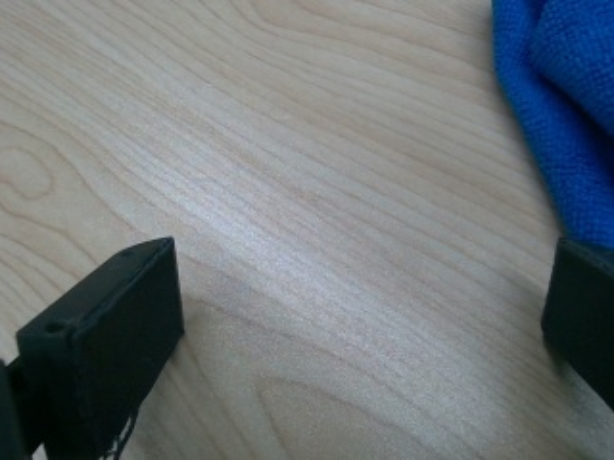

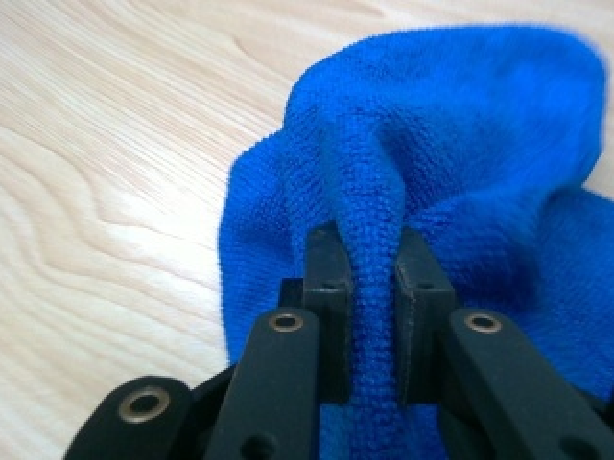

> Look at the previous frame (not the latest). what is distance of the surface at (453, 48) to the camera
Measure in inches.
Around 5.6in.
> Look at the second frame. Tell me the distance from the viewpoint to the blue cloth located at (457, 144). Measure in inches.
Around 4.9in.
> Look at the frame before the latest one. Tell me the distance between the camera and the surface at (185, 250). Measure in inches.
Around 4.4in.
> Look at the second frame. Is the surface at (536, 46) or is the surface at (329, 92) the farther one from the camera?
The surface at (536, 46).
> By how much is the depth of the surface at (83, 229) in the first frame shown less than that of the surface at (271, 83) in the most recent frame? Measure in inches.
3.1in.
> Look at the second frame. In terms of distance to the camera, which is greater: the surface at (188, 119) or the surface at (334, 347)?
The surface at (188, 119).
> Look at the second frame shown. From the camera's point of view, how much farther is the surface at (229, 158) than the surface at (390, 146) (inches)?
Around 2.3in.
